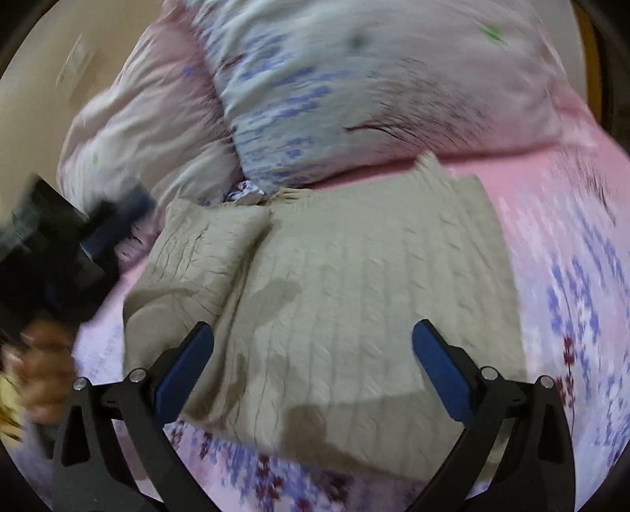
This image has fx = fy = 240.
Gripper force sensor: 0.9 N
Question: Camera distance of the surface at (480, 279)? Give it in centimetres.
Answer: 11.8 cm

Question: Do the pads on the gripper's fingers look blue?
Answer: Yes, they are blue.

Question: What's the range from the camera to the pillows at (354, 91)? Give it in centimetres.
Answer: 16.7 cm

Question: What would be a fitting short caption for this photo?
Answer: Robot gripper over knitwear on a bed

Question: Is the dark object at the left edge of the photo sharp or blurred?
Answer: The dark object at the left edge is blurred.

Question: Depth to the surface at (273, 155), please. Give it in centimetres.
Answer: 23.6 cm

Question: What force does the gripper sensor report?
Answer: The gripper sensor reports a force of 0.9 N.

Question: distance from the surface at (129, 189) to the pillows at (354, 91)? Give it in centimetres.
Answer: 31.2 cm

